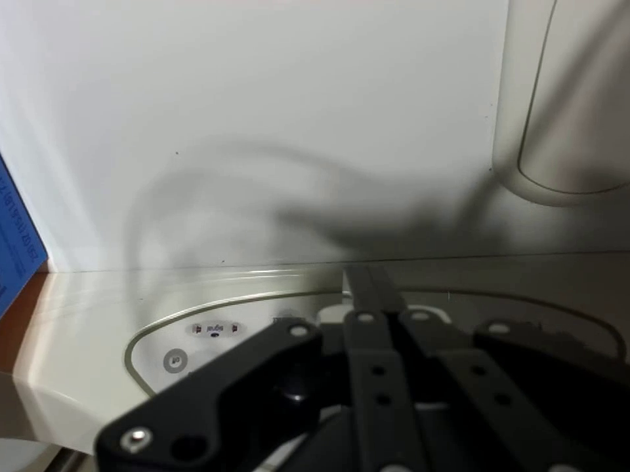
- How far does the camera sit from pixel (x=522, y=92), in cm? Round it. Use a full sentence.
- From where the picture was taken, pixel (x=522, y=92) is about 31 centimetres away.
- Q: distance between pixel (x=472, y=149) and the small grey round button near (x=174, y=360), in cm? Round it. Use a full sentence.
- distance from pixel (x=472, y=149) to the small grey round button near (x=174, y=360) is roughly 26 centimetres
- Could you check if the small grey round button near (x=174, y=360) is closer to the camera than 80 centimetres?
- Yes.
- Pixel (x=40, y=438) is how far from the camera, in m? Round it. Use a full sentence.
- Looking through the camera, pixel (x=40, y=438) is about 0.39 metres away.
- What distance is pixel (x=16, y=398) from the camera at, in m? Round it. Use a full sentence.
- Relative to the camera, pixel (x=16, y=398) sits at a depth of 0.37 metres.
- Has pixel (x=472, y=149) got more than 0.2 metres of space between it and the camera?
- Yes.
